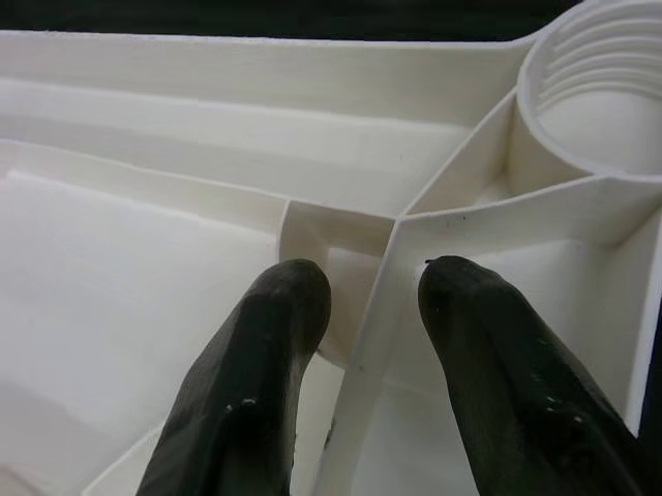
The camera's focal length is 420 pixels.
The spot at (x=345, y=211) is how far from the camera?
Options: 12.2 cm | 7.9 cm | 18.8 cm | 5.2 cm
12.2 cm
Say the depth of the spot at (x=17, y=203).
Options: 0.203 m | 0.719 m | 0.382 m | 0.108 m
0.203 m
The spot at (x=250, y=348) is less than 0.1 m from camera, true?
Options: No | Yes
Yes
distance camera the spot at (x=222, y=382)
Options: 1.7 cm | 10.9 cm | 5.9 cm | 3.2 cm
5.9 cm
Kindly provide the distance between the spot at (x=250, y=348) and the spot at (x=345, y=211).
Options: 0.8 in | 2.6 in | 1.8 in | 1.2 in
2.6 in
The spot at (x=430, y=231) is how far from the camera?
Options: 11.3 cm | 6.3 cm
11.3 cm
